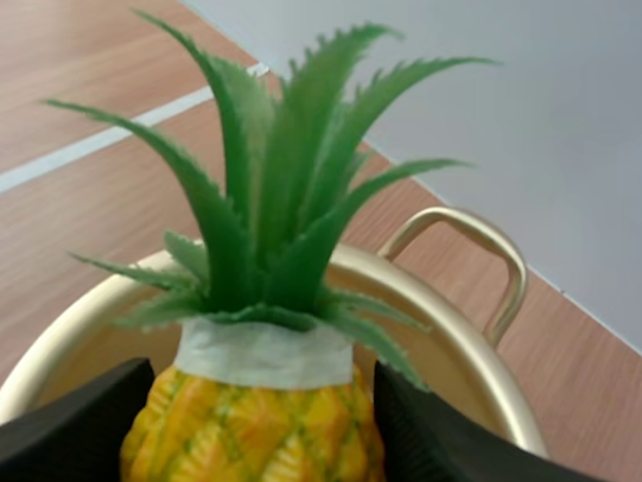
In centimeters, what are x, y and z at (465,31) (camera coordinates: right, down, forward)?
(7.3, -10.6, 23.6)

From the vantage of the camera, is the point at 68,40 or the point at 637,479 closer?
the point at 637,479

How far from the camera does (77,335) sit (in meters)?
0.13

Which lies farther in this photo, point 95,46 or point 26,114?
point 95,46

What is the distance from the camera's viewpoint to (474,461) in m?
0.07

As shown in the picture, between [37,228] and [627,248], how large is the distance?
304 millimetres

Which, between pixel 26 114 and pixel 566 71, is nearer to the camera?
pixel 566 71

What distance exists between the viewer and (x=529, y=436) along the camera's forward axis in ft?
0.46

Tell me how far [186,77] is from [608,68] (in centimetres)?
25.8

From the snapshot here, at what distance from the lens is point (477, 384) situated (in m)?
0.15

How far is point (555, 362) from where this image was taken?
0.817 feet

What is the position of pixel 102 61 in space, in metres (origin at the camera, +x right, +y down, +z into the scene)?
(-0.152, -0.126, 0.321)

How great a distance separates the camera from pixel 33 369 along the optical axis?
126 millimetres

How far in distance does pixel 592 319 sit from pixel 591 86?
0.456 feet

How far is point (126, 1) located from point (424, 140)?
0.879ft

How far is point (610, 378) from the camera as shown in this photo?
0.820 ft

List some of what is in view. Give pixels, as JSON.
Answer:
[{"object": "yellow pineapple", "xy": [250, 446]}, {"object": "green crown", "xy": [278, 204]}]

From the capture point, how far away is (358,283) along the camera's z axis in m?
0.17
